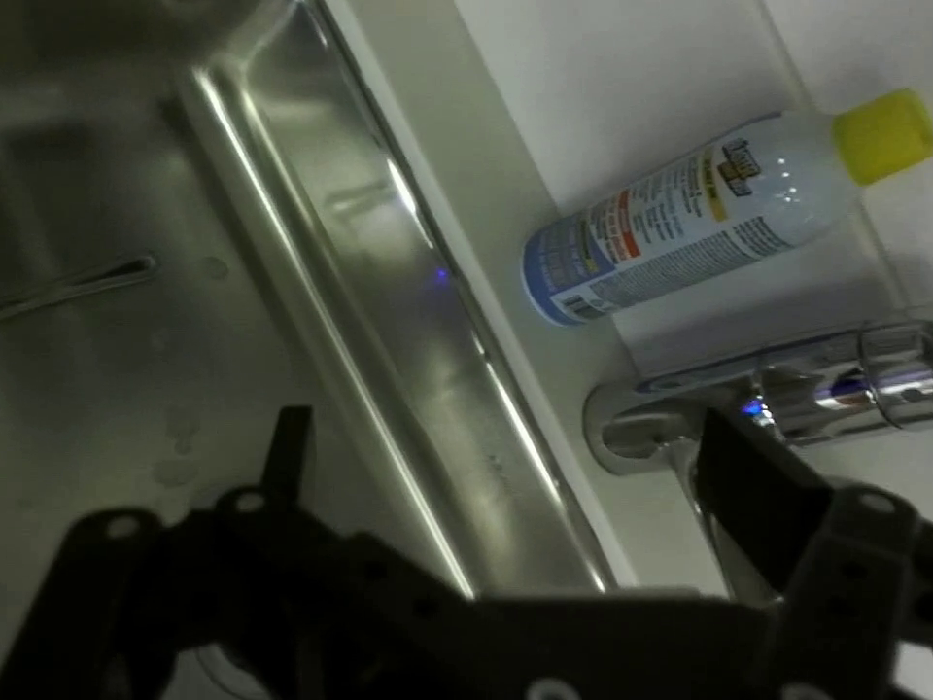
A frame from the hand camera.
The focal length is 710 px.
Q1. Planning a pinch grasp on the bottle: how wide is it?
A1. 0.062 metres or so.

